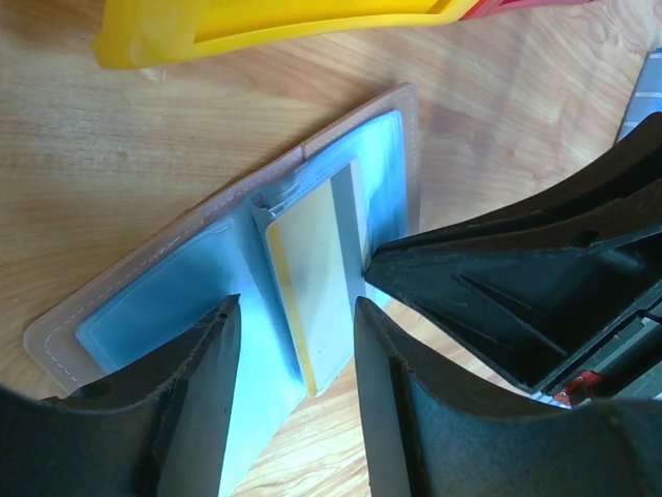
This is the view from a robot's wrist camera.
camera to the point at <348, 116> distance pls ~16.7 cm
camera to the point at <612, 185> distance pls ~16.4 cm
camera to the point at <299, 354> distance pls ~17.6 cm
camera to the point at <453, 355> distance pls ~32.6 cm
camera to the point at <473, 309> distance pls ~18.2 cm
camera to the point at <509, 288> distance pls ~17.2 cm
